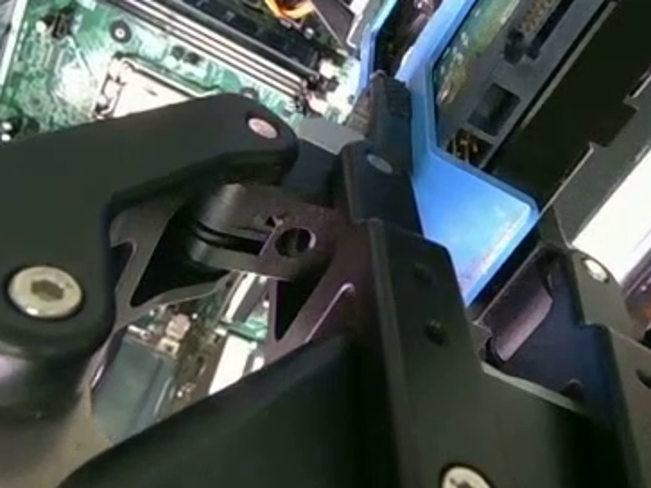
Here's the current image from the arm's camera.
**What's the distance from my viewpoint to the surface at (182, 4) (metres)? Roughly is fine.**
Around 0.35 metres.

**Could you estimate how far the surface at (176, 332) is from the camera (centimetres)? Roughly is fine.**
Approximately 47 centimetres.

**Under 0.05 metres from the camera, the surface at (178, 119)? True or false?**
false

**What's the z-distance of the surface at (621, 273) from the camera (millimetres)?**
It's roughly 448 millimetres from the lens.

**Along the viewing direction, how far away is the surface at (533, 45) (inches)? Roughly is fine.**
It's about 5 inches away.

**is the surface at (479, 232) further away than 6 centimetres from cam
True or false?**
true

